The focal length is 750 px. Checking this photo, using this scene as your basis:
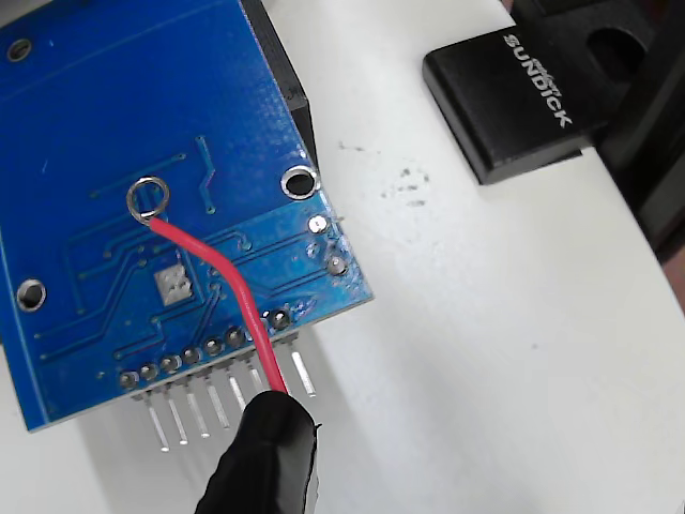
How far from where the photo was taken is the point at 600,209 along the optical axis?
0.830 feet

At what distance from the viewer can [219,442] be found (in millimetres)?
230

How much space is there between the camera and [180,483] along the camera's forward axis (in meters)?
0.224

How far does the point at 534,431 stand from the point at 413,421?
0.039 m

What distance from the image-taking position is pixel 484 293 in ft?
0.797

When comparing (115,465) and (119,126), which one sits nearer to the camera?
(119,126)

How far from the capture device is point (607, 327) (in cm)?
23.8

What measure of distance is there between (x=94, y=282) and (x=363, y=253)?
10.7 centimetres

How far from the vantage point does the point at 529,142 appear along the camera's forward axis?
0.809 feet

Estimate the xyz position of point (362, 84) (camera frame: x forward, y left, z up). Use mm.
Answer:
(274, 0, 67)

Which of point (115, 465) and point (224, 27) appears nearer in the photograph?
point (224, 27)

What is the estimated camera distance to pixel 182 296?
0.524 ft

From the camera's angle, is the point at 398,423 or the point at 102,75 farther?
the point at 398,423

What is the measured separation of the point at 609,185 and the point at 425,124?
2.83 inches

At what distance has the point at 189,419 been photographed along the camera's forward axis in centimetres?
23.2

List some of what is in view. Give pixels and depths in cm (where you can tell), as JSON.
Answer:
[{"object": "sleeve", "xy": [262, 462]}, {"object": "black block", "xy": [514, 90], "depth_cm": 25.5}, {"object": "red wire", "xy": [248, 306]}, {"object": "blue circuit board", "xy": [119, 129], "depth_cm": 17.7}, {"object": "ring terminal", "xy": [146, 197]}]

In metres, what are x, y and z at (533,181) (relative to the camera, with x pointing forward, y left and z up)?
(0.257, -0.061, 0.028)

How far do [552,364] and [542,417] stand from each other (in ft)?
0.059
